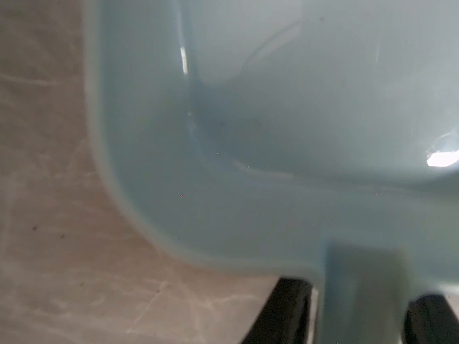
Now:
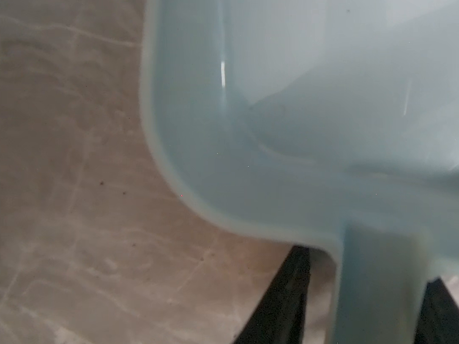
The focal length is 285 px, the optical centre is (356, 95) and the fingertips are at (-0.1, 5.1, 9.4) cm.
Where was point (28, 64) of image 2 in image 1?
out of view
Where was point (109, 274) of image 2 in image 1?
[58, 313]
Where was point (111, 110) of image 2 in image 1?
[32, 154]
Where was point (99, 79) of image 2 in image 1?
[11, 122]
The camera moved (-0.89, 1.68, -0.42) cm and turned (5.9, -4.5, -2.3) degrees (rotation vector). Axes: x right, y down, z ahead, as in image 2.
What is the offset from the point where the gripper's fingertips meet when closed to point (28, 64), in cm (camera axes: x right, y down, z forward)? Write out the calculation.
In image 1: out of view, so can't triangulate
Depth ≈ 9.1 cm
Right of the camera = (x - centre x) * depth / focal length = (28 - 356) * 9.1 / 285 = -10.5 cm
Down from the camera = (y - centre y) * depth / focal length = (64 - 95) * 9.1 / 285 = -1.0 cm
Offset = (right, down, depth) - fingertips = (-10.5, -1.0, 9.1) - (-0.1, 5.1, 9.4) = (-10.4, -6.1, -0.3) cm
If I closed now, would that point be between the fingertips? no
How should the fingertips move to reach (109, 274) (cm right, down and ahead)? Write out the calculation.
In image 1: (58, 313)
Lens distortion: small
Without the rotation = (58, 313) rotated by (-5.9, 4.5, 2.3) degrees = (71, 331)
Shift in y = 331 - 274 = 57 px
Pixels from centre = 331 - 95 = 236 px
Depth = (focal length * move down - pixels from centre * move ahead) / shift = (285 * 1.68 - 236 * (-0.42)) / 57 = (478.8 - (-99.12)) / 57 = 577.92 / 57 = 10.1 cm
Right of the camera ≈ -8.8 cm
Down from the camera ≈ 5.9 cm
Offset = (right, down, depth) - fingertips = (-8.8, 5.9, 10.1) - (-0.1, 5.1, 9.4) = (-8.7, 0.8, 0.7) cm
If I closed now, would that point be between the fingertips? no
